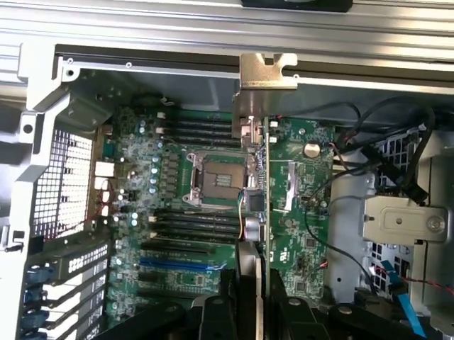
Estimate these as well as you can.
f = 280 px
Input: Camera-to-square silver processor socket at [213, 178] range? (in centimetres) Return JSON.
Output: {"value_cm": 37.2}
Input: Is the spot at [383, 182] nearer to the camera than the spot at [258, 312], or the other way round? Return JSON.
Output: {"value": "spot at [258, 312]"}
Input: Can you estimate how far the square silver processor socket at [213, 178] is from the spot at [388, 298]? (in centimetres) Return JSON.
Output: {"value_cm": 25.1}
Input: Compute the depth of the spot at [388, 298] in camera coordinates. (in centimetres) Return JSON.
Output: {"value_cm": 31.7}
Input: Pick the farther one: the spot at [404, 190] or the spot at [395, 41]. Return JSON.
Output: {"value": "spot at [395, 41]"}
